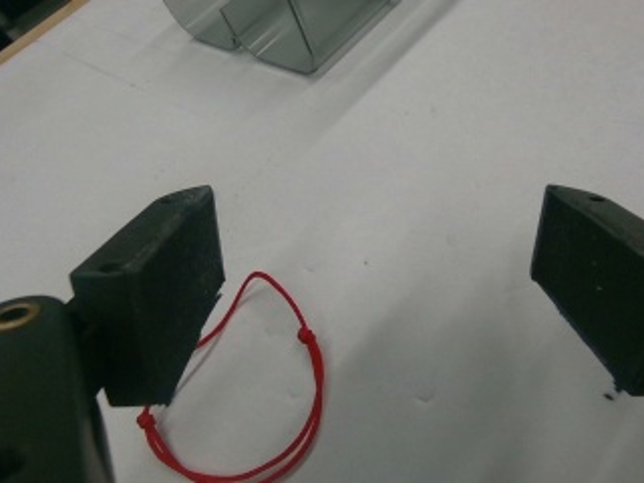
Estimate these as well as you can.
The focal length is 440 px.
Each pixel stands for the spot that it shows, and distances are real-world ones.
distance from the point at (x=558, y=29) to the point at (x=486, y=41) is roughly 28 millimetres
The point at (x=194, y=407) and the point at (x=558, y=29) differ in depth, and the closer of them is the point at (x=194, y=407).
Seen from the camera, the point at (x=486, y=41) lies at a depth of 176 millimetres.
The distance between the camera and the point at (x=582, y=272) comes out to 82 millimetres.
